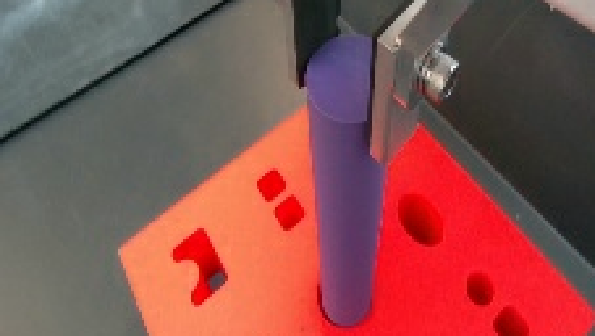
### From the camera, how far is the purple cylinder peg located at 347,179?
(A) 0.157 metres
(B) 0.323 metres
(A) 0.157 metres

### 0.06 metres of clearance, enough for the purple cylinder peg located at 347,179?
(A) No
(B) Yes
(B) Yes

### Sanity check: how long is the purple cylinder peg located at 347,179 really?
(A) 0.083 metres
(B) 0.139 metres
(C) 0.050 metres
(B) 0.139 metres

